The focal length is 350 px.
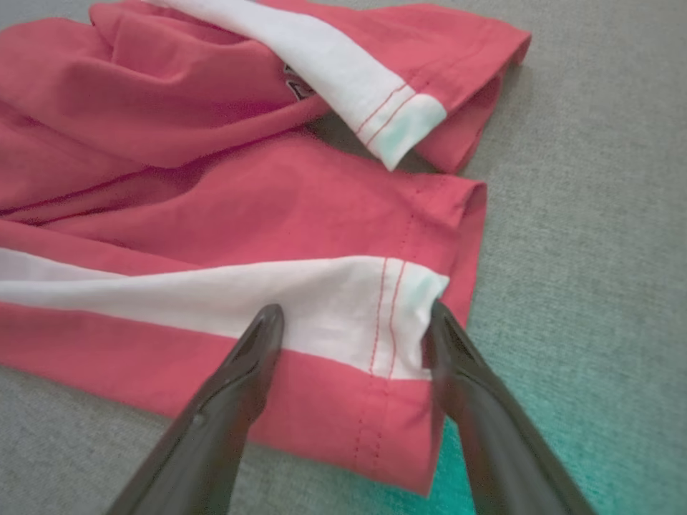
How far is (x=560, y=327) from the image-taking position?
4.07 inches

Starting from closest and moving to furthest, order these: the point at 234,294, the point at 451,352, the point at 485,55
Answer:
1. the point at 451,352
2. the point at 234,294
3. the point at 485,55

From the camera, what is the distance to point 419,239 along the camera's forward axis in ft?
0.38

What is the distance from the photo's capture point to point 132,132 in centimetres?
11.8

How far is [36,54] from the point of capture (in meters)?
0.12

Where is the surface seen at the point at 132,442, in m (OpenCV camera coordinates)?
(-0.066, 0.058, 0.105)

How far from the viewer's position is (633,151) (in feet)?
0.44

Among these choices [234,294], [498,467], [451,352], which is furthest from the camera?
[234,294]

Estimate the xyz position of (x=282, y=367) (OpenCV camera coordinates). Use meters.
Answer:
(-0.018, 0.032, 0.102)

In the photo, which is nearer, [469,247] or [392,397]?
[392,397]

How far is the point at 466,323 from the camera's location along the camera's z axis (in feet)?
0.34

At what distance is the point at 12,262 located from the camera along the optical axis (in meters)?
0.12

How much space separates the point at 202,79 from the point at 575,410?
14.7 centimetres

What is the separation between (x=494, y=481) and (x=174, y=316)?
0.328 ft

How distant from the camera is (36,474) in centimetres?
10.6

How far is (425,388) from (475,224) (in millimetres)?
59

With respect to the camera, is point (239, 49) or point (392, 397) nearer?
point (392, 397)

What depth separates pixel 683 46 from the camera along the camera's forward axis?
0.573 ft

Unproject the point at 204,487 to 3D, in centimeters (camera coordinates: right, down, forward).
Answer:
(-2.5, 4.0, 5.9)

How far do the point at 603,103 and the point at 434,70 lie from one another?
8.3 centimetres

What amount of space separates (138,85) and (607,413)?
0.17 meters

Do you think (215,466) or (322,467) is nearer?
(215,466)

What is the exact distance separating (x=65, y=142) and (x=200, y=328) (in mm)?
78
